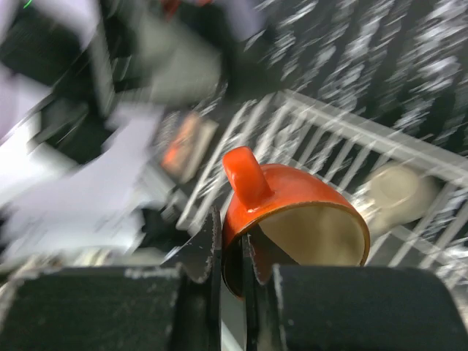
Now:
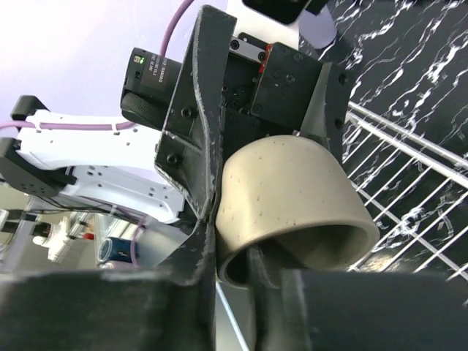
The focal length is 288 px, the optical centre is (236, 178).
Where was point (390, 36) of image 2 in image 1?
[309, 18]
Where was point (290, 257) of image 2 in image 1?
on the gripper
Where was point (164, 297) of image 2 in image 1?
on the gripper
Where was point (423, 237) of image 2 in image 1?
hidden
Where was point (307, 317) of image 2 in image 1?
on the gripper
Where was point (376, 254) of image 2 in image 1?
hidden
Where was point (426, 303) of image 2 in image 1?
on the gripper
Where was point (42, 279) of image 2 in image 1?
on the gripper
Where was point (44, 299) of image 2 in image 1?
on the gripper
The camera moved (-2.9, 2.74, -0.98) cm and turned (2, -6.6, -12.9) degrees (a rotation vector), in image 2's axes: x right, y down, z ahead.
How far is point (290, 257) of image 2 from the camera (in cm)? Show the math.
Match in image 1: it moves with the camera, so can't triangulate
Depth by eye ≈ 8.5 cm
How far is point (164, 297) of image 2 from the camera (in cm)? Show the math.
Match in image 1: it moves with the camera, so can't triangulate
Depth by eye ≈ 4.3 cm
